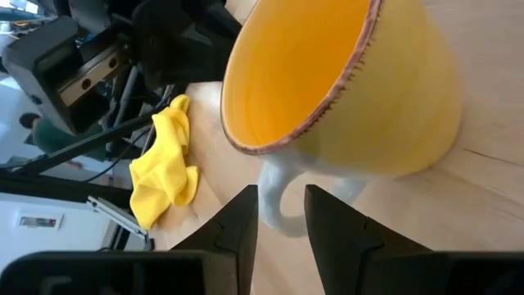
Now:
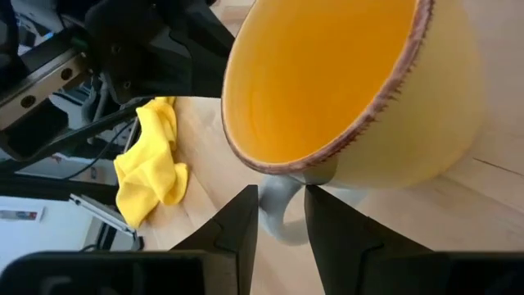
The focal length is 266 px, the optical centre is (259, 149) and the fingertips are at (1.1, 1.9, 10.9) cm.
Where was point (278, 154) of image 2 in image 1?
[271, 138]
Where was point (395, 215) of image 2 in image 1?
[390, 208]
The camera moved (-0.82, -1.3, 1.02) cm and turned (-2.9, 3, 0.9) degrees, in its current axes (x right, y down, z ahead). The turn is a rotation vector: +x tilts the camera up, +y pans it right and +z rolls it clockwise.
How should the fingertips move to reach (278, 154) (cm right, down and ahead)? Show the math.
Match in image 1: (271, 138)
Lens distortion: small
With the camera's turn undone = (271, 138) rotated by (2.9, -3, -0.9) degrees = (257, 124)
Shift in y = 124 - 154 = -30 px
Pixels from centre = 124 - 149 = -25 px
Depth = (focal length * move down - pixels from centre * move ahead) / shift = (266 * (-1.3) - (-25) * 1.02) / (-30) = (-345.8 - (-25.5)) / (-30) = -320.3 / (-30) = 10.7 cm
Right of the camera = (x - centre x) * depth / focal length = (278 - 259) * 10.7 / 266 = 0.8 cm
Down from the camera = (y - centre y) * depth / focal length = (154 - 149) * 10.7 / 266 = 0.2 cm
Offset = (right, down, depth) - fingertips = (0.8, 0.2, 10.7) - (1.1, 1.9, 10.9) = (-0.3, -1.7, -0.2) cm
Between the fingers? maybe
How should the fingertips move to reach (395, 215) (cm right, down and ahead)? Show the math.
Match in image 1: (390, 208)
Lens distortion: small
With the camera's turn undone = (390, 208) rotated by (2.9, -3, -0.9) degrees = (373, 191)
Shift in y = 191 - 215 = -24 px
Pixels from centre = 191 - 149 = 42 px
Depth = (focal length * move down - pixels from centre * move ahead) / shift = (266 * (-1.3) - 42 * 1.02) / (-24) = (-345.8 - 42.84) / (-24) = -388.64 / (-24) = 16.2 cm
Right of the camera = (x - centre x) * depth / focal length = (395 - 259) * 16.2 / 266 = 8.3 cm
Down from the camera = (y - centre y) * depth / focal length = (215 - 149) * 16.2 / 266 = 4.0 cm
Offset = (right, down, depth) - fingertips = (8.3, 4.0, 16.2) - (1.1, 1.9, 10.9) = (7.2, 2.1, 5.3) cm
Between the fingers? no
